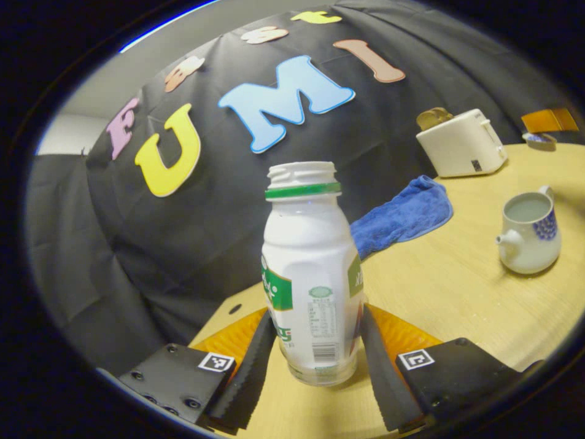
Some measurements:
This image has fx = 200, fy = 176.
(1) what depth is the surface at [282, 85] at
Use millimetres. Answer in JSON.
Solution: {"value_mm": 510}
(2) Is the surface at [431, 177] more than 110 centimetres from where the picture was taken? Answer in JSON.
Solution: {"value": false}
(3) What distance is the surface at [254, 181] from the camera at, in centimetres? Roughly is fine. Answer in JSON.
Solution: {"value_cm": 57}
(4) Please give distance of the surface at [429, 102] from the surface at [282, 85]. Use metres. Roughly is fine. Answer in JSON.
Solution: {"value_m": 0.51}
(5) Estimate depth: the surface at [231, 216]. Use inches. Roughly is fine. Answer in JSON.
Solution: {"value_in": 24}
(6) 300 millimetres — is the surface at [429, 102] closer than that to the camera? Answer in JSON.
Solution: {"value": false}
